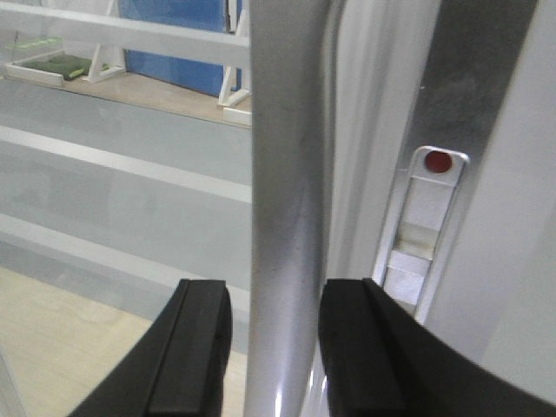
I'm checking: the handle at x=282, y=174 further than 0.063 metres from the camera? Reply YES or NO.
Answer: YES
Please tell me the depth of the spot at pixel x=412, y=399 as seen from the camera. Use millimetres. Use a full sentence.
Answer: The camera is separated from the spot at pixel x=412, y=399 by 67 millimetres.
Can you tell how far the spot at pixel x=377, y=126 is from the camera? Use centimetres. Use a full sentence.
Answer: The estimated depth of the spot at pixel x=377, y=126 from the camera is 22.6 centimetres.
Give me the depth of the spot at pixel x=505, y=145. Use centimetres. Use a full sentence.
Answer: The distance from the camera to the spot at pixel x=505, y=145 is 20.6 centimetres.
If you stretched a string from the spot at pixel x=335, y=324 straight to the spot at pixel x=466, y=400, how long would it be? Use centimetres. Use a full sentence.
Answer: Measured point to point, the spot at pixel x=335, y=324 and the spot at pixel x=466, y=400 are 3.2 centimetres apart.
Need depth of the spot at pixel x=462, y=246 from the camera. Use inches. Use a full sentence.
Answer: In this image, the depth of the spot at pixel x=462, y=246 is roughly 9.8 inches.
